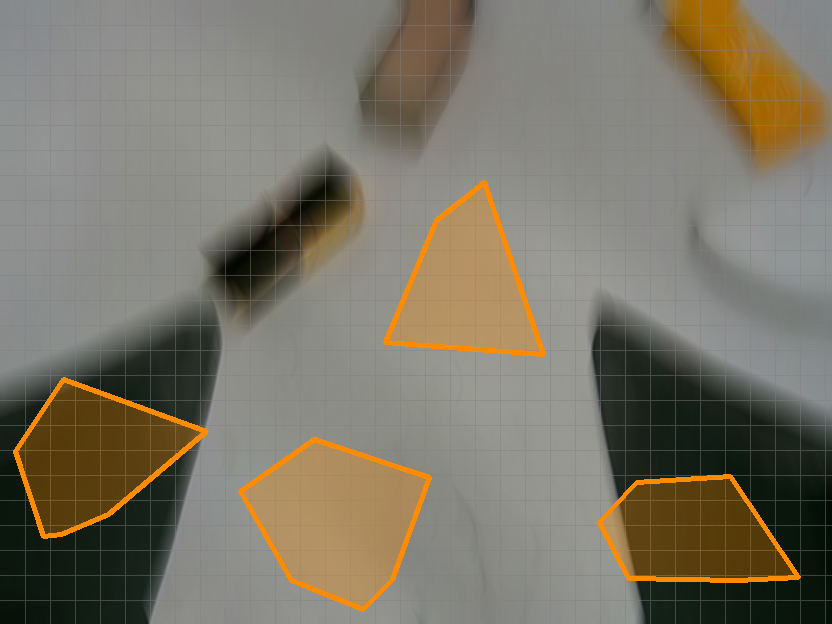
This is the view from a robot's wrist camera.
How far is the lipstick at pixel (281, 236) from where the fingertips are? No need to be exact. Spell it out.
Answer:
One hundred seventy-two millimetres.
